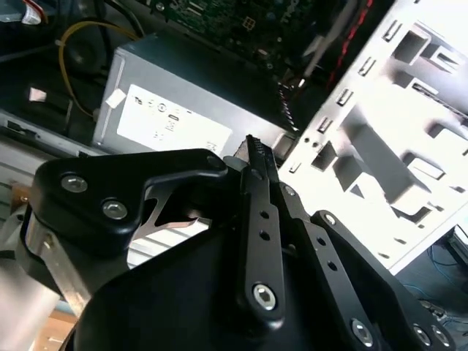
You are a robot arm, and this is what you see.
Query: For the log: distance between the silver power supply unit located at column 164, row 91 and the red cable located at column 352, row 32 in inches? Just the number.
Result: 5.0
